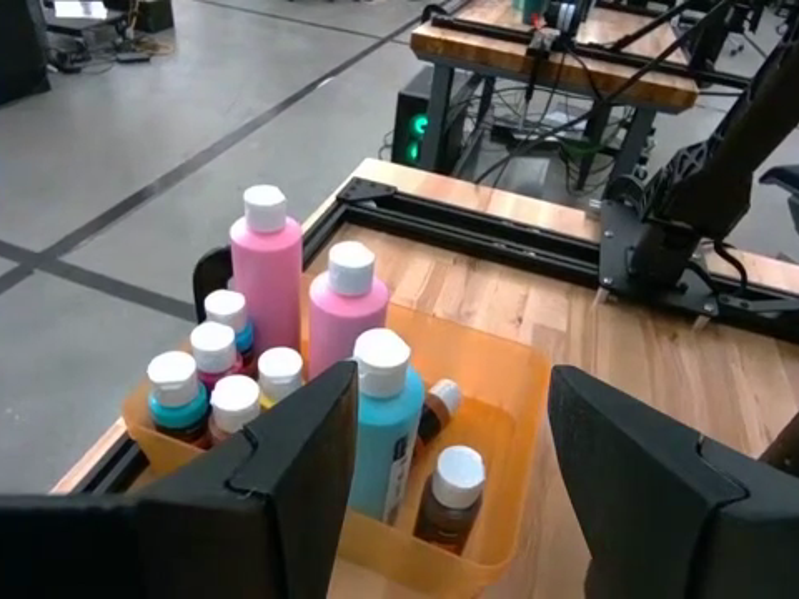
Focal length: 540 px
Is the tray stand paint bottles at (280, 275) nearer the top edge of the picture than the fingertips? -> Yes.
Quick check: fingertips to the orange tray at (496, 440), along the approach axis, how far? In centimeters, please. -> The orange tray at (496, 440) is 27.1 centimeters ahead.
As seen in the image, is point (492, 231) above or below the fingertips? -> In the image, point (492, 231) is above the fingertips.
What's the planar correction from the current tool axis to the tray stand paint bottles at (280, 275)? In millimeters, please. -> Go 99 millimeters left and 54 millimeters down.
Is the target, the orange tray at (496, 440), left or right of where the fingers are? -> Hmm, right.
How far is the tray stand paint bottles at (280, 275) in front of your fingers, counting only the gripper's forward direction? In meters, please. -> I'd say 0.262 meters.
